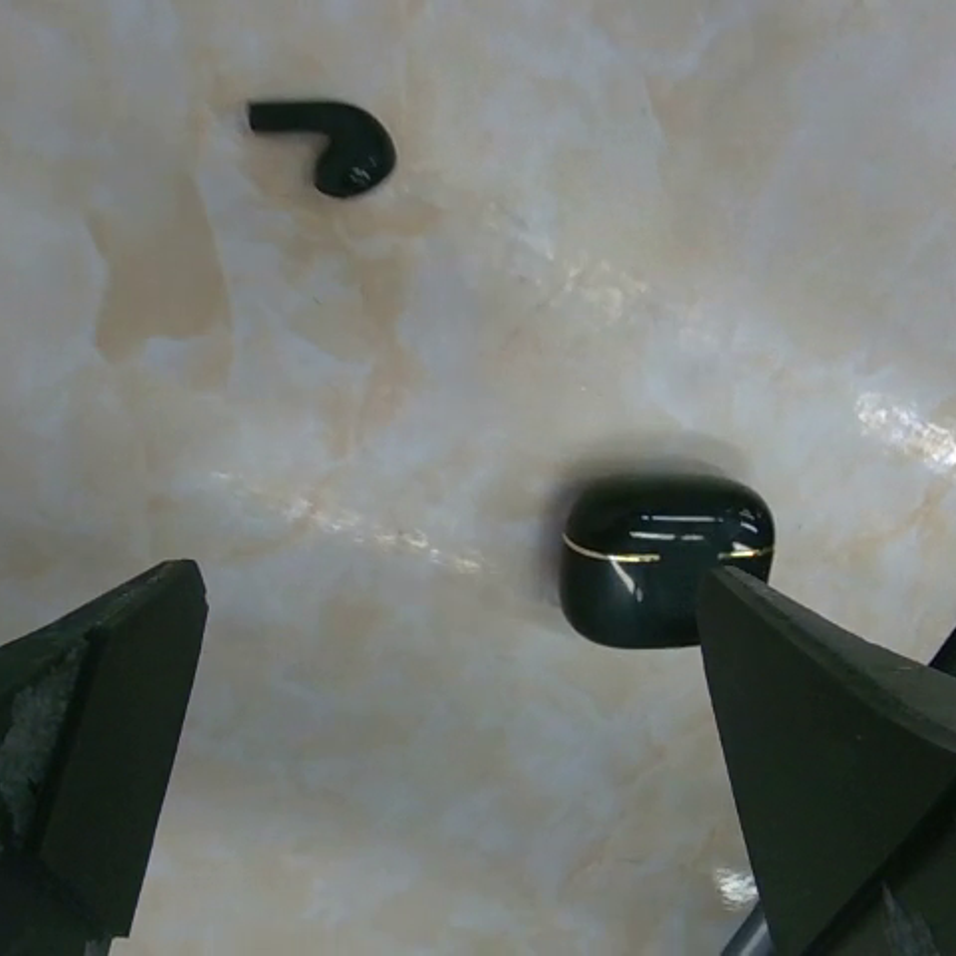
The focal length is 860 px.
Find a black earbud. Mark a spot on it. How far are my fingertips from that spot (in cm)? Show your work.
Where the fingertips would meet: pixel (444, 590), depth ≈ 14.9 cm
Black earbud: pixel (357, 160), depth ≈ 17.4 cm
Forward = object depth - fingertip depth = 17.4 - 14.9 = 2.5 cm
Right of the fingertips ≈ -1.8 cm
Down from the fingertips ≈ -8.4 cm
Distance = √(forward² + right² + down²) = √(2.5² + (-1.8)² + (-8.4)²) = 8.9 cm
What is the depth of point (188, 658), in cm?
14.3
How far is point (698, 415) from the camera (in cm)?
21.8
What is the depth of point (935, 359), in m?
0.222
